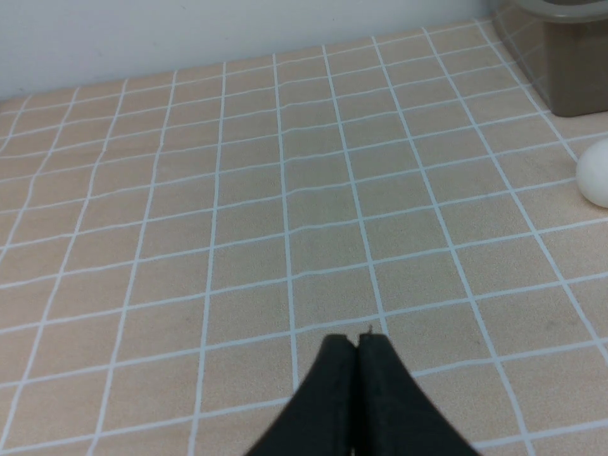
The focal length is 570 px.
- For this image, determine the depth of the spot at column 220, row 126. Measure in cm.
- 44.9 cm
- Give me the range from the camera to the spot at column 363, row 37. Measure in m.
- 0.530 m
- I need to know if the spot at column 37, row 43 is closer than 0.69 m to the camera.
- yes
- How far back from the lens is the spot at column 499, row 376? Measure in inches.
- 9.8 in
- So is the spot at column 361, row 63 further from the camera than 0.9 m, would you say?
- no
